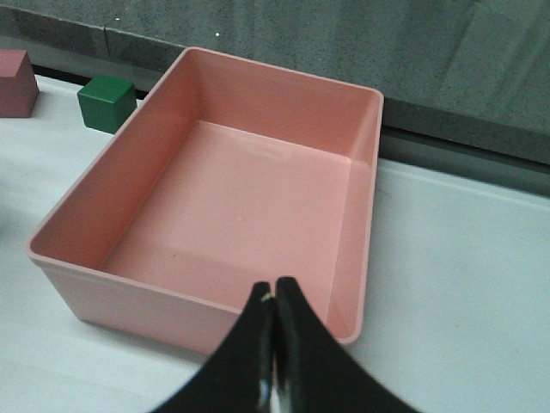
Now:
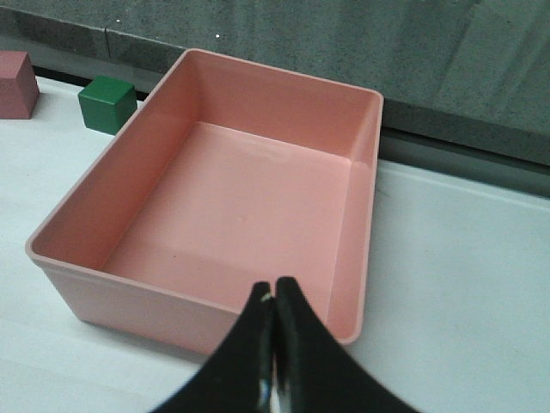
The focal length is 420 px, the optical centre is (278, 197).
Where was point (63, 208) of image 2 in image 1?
[62, 207]
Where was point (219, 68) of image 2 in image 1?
[219, 67]
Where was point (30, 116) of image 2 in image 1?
[29, 115]
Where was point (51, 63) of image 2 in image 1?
[50, 61]
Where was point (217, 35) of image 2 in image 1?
[217, 34]
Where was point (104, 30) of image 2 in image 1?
[103, 29]
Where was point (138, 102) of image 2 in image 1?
[138, 101]
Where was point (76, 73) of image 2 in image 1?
[76, 72]
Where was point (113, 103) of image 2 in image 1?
[112, 102]
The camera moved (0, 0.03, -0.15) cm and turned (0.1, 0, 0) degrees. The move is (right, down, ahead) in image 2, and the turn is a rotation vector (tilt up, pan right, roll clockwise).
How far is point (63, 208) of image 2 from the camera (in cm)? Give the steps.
Match in image 1: (62, 207)
Lens distortion: small
With the camera's turn undone = (62, 207) rotated by (-0.1, 0, 0) degrees = (62, 208)
Disparity in x = 62 − 63 = -1 px, too small to triangulate
Depth ≈ 32.3 cm
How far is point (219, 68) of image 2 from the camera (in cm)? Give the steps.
Match in image 1: (219, 67)
Lens distortion: small
With the camera's turn undone = (219, 67) rotated by (-0.1, 0, 0) degrees = (219, 68)
Disparity in x = 219 − 219 = 0 px, too small to triangulate
Depth ≈ 50.0 cm
